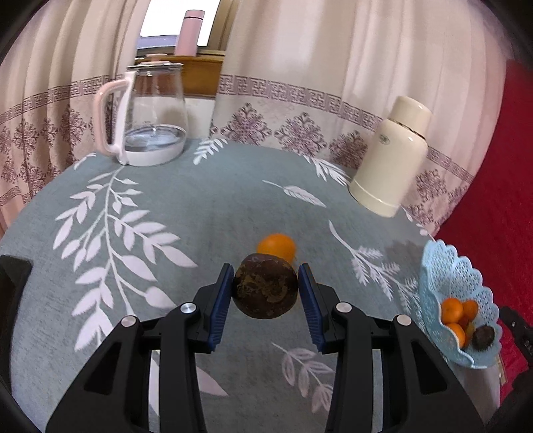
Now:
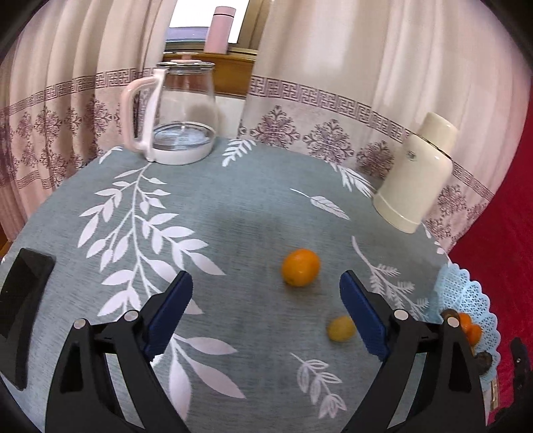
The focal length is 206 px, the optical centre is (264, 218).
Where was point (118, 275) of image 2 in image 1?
[91, 273]
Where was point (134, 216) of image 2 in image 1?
[107, 216]
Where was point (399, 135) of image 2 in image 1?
[372, 123]
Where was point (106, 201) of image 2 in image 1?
[80, 203]
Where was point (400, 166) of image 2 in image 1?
[373, 151]
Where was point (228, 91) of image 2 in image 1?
[198, 92]
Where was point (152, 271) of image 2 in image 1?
[124, 267]
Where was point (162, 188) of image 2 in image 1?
[134, 188]
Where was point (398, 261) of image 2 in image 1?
[380, 244]
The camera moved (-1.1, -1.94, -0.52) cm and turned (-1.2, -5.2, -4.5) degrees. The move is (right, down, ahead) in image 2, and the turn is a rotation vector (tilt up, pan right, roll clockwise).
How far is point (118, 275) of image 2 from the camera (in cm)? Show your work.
Match in image 1: (91, 273)
Lens distortion: too large to triangulate
Depth by eye ~ 16.0 cm
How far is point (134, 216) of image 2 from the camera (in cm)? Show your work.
Match in image 1: (107, 216)
Lens distortion: too large to triangulate
Depth by eye ~ 22.1 cm
